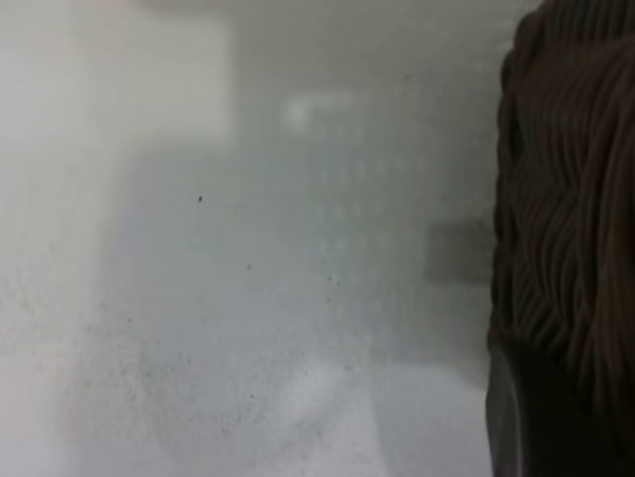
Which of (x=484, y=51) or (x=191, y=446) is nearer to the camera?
(x=484, y=51)

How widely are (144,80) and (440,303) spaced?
11.6 centimetres

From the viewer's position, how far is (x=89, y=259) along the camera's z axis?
0.185 m

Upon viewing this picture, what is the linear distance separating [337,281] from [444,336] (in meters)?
0.043

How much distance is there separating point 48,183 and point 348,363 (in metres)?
0.110

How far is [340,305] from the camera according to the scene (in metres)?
0.201

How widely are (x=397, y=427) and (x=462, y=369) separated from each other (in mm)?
32

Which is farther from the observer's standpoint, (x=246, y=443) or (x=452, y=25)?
(x=246, y=443)

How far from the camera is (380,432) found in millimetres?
219

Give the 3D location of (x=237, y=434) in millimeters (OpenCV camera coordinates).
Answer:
(-30, 65, 211)

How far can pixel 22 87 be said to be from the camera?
16.8 cm

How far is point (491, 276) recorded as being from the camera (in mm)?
204

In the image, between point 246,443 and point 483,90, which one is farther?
point 246,443

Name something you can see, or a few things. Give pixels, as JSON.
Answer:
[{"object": "woven wall", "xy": [565, 198]}]

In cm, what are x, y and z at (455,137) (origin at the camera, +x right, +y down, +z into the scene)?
(4.1, -3.4, 18.9)

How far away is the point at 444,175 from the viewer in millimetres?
192

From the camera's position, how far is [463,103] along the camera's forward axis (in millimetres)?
186

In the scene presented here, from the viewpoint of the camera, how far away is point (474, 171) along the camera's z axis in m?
0.193
